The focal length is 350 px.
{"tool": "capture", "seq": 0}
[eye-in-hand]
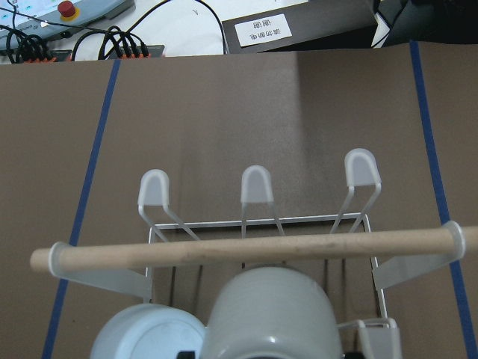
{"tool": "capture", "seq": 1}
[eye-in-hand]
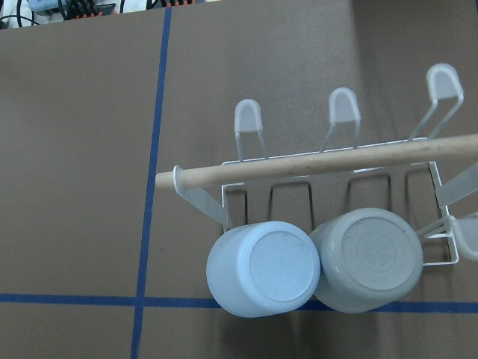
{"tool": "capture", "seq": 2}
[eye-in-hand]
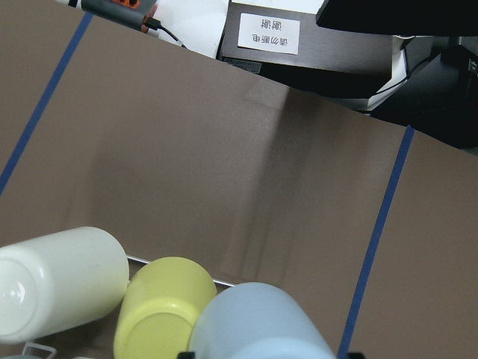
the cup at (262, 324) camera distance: 14.5cm
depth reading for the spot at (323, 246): 37.7cm
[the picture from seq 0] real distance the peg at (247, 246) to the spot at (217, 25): 55.1cm
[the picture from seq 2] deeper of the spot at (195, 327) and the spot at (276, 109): the spot at (276, 109)
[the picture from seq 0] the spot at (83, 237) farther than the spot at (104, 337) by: 16.7cm
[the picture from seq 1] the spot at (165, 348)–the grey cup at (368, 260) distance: 25.8cm
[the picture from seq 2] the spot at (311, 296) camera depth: 36.8cm
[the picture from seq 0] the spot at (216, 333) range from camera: 14.3cm
